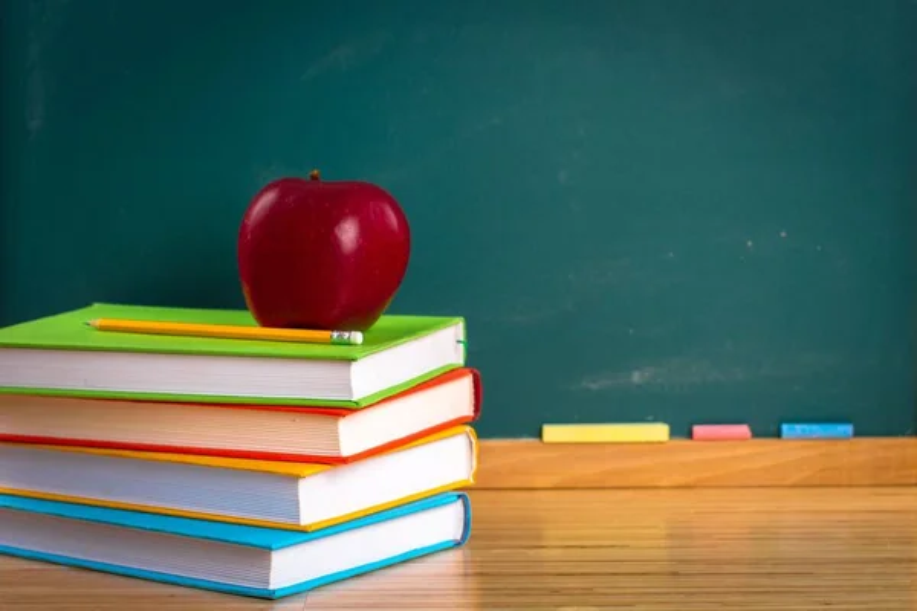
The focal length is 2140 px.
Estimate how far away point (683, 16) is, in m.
1.201
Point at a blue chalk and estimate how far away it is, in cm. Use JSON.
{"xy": [816, 431], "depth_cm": 122.0}
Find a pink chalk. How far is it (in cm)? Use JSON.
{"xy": [720, 433], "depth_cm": 121.8}
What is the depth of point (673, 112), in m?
1.209
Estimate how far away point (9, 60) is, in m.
1.216
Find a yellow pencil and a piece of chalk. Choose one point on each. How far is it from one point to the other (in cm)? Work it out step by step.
Yellow pencil: pixel (225, 330), depth ≈ 108.4 cm
Piece of chalk: pixel (605, 433), depth ≈ 122.0 cm
Gap in the image plane ≈ 21.1 cm
Depth gap = 122.0 - 108.4 = 13.6 cm
Total distance = √(gap in the image plane² + depth gap²) = √(21.1² + 13.6²) = 25.1 cm
